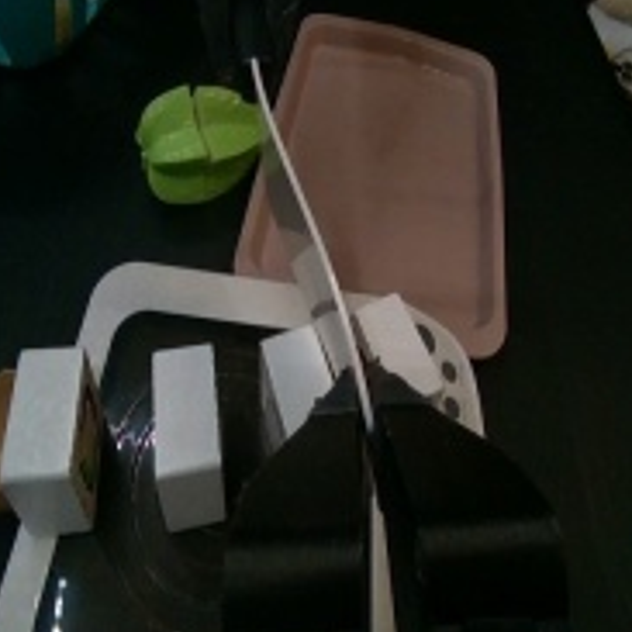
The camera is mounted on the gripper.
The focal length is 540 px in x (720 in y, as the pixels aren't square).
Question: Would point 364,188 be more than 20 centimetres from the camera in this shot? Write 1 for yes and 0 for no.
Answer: 1

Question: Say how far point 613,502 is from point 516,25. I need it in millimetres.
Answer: Around 316 millimetres.

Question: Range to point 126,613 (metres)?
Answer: Around 0.205 metres.

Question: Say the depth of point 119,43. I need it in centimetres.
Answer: Around 36.9 centimetres.

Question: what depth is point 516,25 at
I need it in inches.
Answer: Around 17.4 inches.

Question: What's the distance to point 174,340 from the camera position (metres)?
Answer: Around 0.261 metres.

